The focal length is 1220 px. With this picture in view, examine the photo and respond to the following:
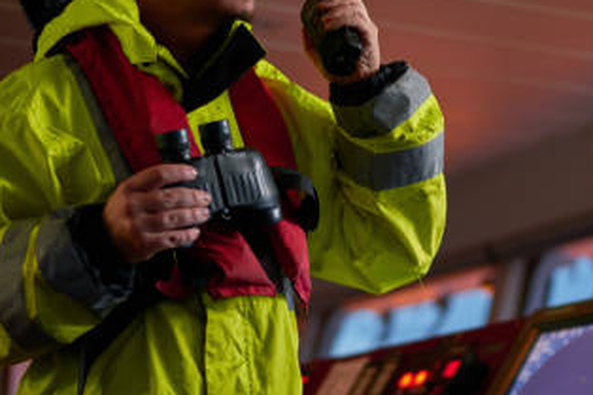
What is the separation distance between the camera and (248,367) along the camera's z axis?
1.37 meters

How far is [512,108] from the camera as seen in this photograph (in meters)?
5.77

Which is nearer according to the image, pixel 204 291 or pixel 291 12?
pixel 204 291

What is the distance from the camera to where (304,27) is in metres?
1.54

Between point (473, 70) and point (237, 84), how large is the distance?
376 cm

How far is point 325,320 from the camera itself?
28.8 ft

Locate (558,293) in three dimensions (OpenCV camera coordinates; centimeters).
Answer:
(144, 53, 661)

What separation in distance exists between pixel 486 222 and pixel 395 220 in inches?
206

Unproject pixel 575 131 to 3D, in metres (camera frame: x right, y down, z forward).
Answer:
(1.40, -0.33, 6.06)

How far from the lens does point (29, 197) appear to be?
54.6 inches

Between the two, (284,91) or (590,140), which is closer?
(284,91)

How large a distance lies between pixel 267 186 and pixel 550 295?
17.9ft

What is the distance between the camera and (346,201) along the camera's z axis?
1623 mm

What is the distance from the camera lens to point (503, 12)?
4616 millimetres

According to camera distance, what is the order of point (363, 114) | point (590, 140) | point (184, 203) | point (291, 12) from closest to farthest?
point (184, 203) → point (363, 114) → point (291, 12) → point (590, 140)

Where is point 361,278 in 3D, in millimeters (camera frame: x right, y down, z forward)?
(89, 111, 1655)

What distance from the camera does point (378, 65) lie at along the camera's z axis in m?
1.53

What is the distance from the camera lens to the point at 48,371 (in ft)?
4.43

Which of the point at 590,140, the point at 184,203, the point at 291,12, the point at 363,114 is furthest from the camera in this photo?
the point at 590,140

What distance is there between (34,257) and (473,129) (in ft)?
16.3

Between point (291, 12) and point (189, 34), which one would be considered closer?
point (189, 34)

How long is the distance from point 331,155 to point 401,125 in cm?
15

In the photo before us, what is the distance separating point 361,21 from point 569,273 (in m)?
5.34
